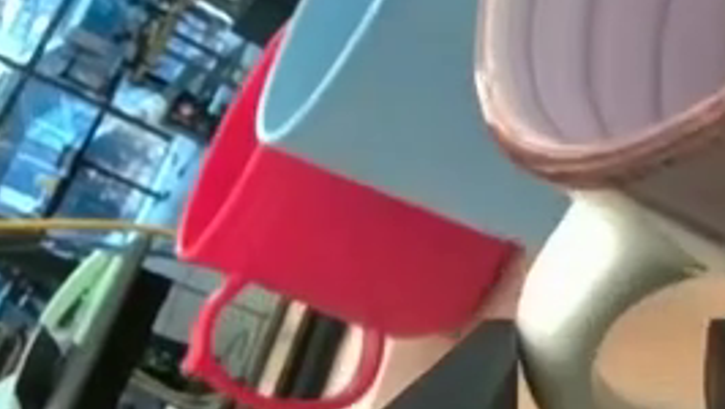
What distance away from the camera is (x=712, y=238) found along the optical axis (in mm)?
79

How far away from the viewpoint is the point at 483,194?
19.0 centimetres

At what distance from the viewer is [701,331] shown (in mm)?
196

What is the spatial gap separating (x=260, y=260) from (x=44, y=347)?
108.9cm

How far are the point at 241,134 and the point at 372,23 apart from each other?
18.5 cm

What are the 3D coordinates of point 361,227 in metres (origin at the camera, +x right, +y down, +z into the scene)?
(0.001, 0.007, 0.277)

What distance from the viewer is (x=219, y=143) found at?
34.6 cm

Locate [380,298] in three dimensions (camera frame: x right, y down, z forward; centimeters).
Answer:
(0.7, 3.0, 29.1)

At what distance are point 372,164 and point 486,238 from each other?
0.376 ft

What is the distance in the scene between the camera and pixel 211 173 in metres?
0.340

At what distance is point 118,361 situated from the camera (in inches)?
46.81

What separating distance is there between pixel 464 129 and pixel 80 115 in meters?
5.041

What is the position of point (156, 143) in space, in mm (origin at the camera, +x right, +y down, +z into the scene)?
(-1062, -329, 5030)

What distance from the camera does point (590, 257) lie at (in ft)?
0.309

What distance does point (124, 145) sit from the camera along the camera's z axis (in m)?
5.028

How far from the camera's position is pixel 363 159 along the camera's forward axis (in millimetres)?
184
